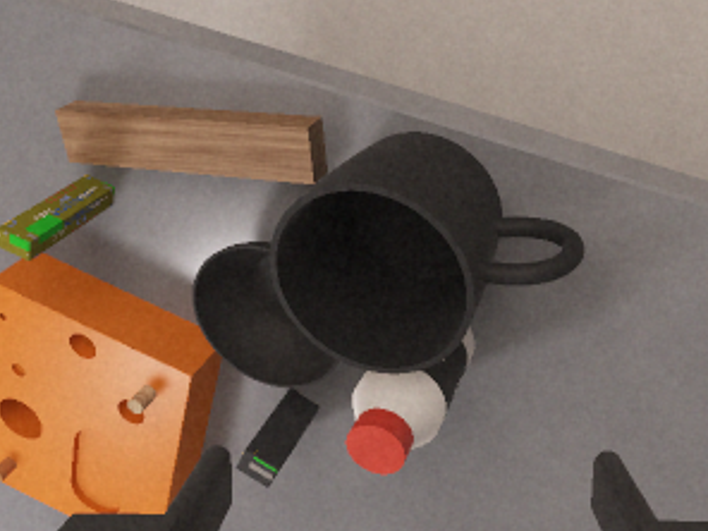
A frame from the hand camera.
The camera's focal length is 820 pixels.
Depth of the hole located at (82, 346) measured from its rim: 1.0cm
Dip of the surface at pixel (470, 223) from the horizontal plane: 87 deg
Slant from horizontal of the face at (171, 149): 0 deg
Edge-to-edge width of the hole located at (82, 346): 1.9cm
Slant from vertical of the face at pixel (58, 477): 89 deg
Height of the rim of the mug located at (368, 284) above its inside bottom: 7.7cm
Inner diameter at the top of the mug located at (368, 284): 9.1cm
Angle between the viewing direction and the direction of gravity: 37 deg
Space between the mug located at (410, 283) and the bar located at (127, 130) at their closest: 1.0cm
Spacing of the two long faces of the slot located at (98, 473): 4.1cm
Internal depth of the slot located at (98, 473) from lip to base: 0.6cm
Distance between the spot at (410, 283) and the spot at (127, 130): 17.3cm
